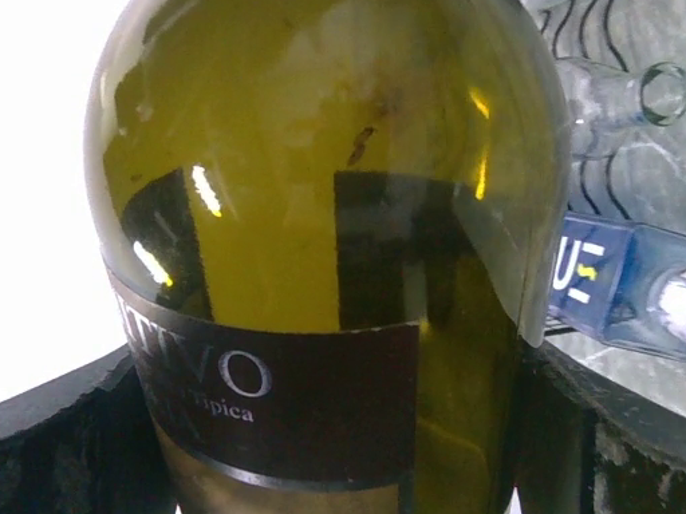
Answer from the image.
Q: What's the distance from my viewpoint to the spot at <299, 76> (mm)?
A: The spot at <299, 76> sits about 62 mm away.
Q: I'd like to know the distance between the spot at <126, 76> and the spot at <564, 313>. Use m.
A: My estimate is 0.282 m.
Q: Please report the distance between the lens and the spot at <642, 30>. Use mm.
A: I'd say 340 mm.
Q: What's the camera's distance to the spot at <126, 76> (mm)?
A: That's 69 mm.
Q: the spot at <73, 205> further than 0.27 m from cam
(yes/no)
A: yes
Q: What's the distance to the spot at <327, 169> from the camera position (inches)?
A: Somewhere near 2.5 in.
